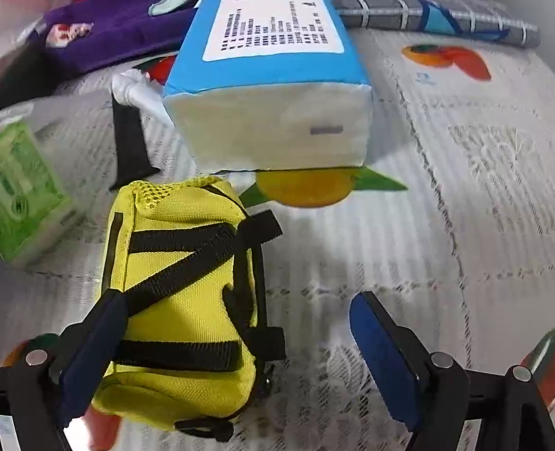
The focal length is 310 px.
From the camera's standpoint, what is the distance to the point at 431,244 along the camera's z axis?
5.27 inches

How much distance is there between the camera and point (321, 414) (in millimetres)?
104

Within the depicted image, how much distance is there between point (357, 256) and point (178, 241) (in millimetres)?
76

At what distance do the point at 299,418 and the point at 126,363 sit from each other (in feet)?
0.22

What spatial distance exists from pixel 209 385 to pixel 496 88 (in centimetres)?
27.4

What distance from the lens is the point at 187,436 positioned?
0.10 m

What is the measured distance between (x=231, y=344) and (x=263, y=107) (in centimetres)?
9.2

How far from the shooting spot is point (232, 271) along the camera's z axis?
0.11 meters

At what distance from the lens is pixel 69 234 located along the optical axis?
0.15 metres

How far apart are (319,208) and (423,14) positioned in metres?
0.23

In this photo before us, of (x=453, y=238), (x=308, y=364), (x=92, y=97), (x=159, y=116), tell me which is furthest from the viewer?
(x=92, y=97)

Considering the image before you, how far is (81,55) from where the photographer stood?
23.0 cm

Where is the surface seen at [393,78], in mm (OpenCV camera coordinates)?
(86, -103, 197)

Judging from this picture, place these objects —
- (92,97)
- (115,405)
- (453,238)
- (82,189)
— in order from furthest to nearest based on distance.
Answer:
(92,97) > (82,189) > (453,238) > (115,405)

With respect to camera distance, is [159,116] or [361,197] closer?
[361,197]

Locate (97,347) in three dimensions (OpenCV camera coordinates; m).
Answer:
(-0.051, 0.036, 0.075)

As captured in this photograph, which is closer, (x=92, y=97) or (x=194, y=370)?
(x=194, y=370)

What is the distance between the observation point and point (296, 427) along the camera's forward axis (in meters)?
0.10

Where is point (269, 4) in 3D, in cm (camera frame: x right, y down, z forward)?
(-0.1, -12.9, 15.2)

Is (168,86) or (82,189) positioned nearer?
(168,86)

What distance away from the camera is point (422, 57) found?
0.690 feet

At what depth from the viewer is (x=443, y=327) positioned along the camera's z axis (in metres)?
0.12

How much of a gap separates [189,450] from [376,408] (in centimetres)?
7.5
